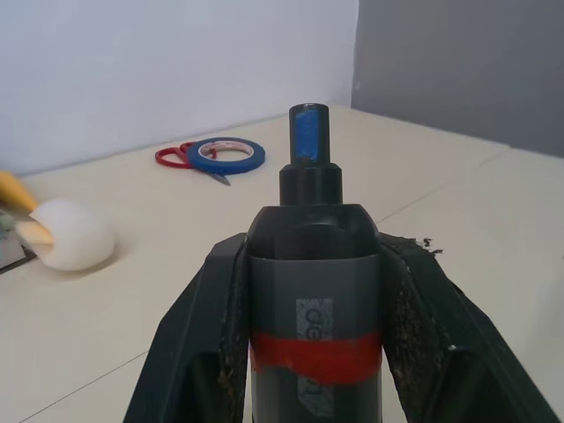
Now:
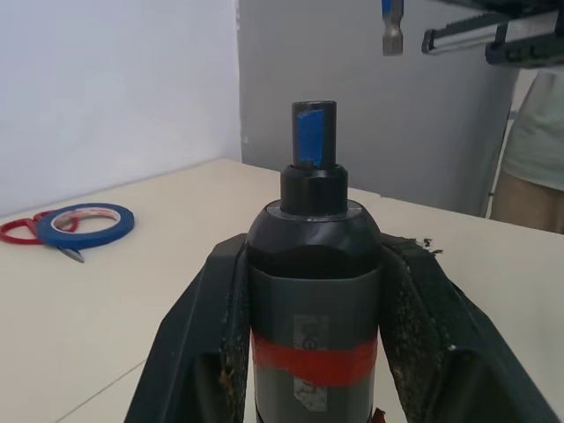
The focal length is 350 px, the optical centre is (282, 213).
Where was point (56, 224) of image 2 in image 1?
[202, 152]
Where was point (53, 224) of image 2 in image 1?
[200, 151]
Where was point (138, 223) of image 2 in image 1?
[268, 157]
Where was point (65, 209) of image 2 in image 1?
[205, 141]
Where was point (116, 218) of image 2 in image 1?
[249, 152]
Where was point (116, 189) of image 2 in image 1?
[241, 128]
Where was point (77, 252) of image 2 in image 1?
[223, 176]
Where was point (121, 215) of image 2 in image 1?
[253, 149]
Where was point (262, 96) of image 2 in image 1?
[380, 39]
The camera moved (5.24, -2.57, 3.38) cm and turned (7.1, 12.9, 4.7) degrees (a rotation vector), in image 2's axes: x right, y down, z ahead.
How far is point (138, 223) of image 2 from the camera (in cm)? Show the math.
In image 1: (268, 157)
Lens distortion: small
Corrected for the turn = (268, 157) rotated by (-7.1, -12.9, -4.7) degrees = (185, 204)
Parallax in x = 185 - 138 = 47 px
Pixels from centre = 185 - 282 = -97 px
Depth = (focal length * move right - pixels from centre * move ahead) / parallax = (350 * 5.24 - (-97) * 3.38) / 47 = (1834 - (-327.86)) / 47 = 2161.86 / 47 = 46.0 cm
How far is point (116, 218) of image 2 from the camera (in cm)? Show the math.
In image 1: (249, 152)
Lens distortion: small
Corrected for the turn = (249, 152) rotated by (-7.1, -12.9, -4.7) degrees = (164, 201)
Parallax in x = 164 - 116 = 48 px
Pixels from centre = 164 - 282 = -118 px
Depth = (focal length * move right - pixels from centre * move ahead) / parallax = (350 * 5.24 - (-118) * 3.38) / 48 = (1834 - (-398.84)) / 48 = 2232.84 / 48 = 46.5 cm
